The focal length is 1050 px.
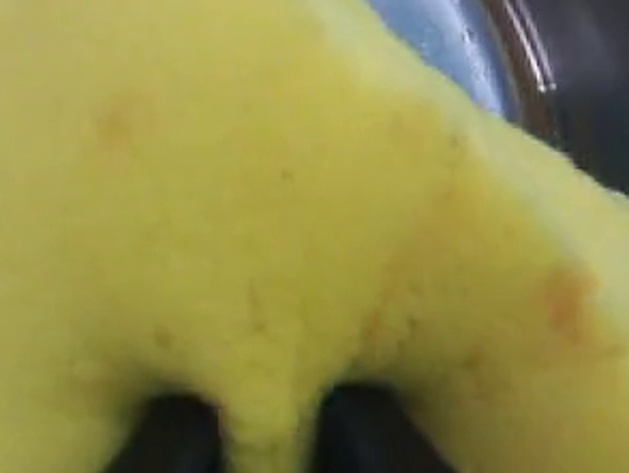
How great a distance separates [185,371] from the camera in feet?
0.371

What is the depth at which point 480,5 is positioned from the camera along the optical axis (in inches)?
8.09

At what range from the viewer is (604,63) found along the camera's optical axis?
0.638 feet

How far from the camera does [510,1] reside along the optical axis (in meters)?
0.201

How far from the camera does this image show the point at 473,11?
20.6cm

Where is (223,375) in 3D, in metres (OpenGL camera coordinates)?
(-0.010, -0.015, -0.112)

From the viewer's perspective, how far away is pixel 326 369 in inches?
4.54

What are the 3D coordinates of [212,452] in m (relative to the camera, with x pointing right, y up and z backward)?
(-0.010, -0.021, -0.100)

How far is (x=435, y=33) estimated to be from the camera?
0.680 ft

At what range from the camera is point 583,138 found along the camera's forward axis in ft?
0.667
